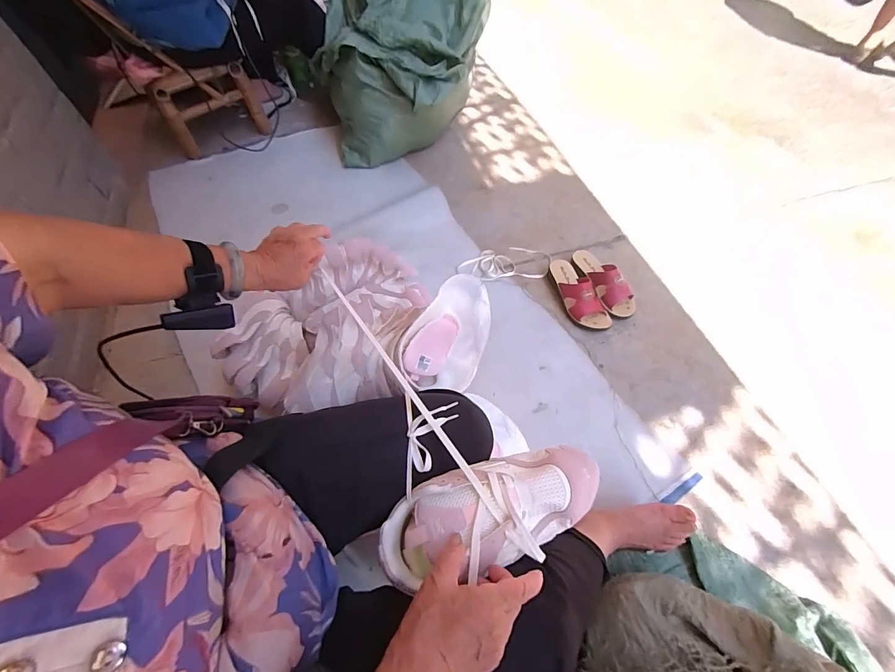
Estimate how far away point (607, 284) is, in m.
0.983
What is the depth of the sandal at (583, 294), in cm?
99.0
